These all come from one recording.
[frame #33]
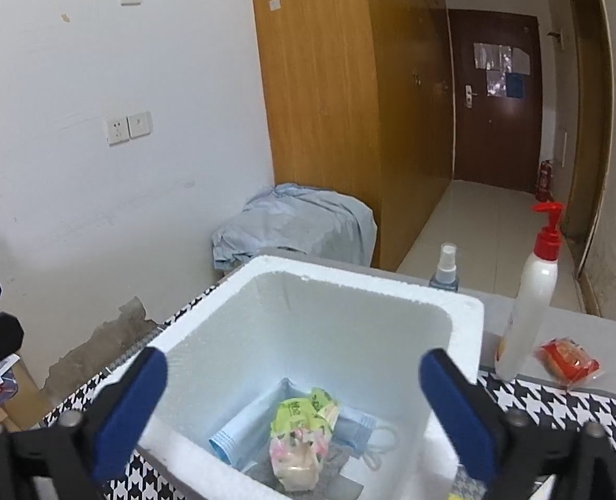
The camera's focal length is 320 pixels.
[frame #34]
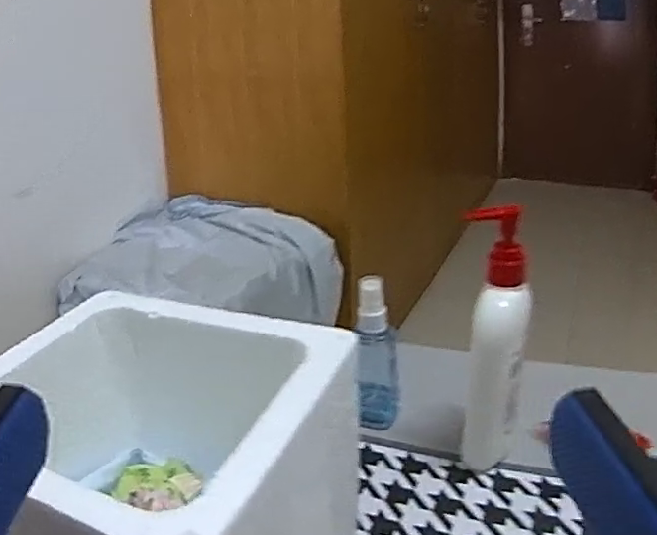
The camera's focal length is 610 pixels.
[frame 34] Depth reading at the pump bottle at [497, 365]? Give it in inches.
approx. 16.0 inches

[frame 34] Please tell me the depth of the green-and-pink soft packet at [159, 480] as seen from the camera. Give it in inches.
approx. 13.1 inches

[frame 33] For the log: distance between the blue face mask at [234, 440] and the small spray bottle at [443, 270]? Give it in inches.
approx. 10.5 inches

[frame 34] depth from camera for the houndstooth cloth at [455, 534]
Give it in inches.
approx. 15.2 inches

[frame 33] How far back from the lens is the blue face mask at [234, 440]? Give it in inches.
approx. 7.9 inches

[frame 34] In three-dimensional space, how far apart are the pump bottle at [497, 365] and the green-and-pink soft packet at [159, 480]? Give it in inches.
approx. 9.2 inches

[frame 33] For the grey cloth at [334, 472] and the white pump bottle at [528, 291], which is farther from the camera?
the white pump bottle

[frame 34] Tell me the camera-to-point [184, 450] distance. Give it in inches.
approx. 15.0 inches

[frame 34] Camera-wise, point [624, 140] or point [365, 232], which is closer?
point [365, 232]

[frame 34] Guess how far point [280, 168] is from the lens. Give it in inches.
approx. 63.7 inches

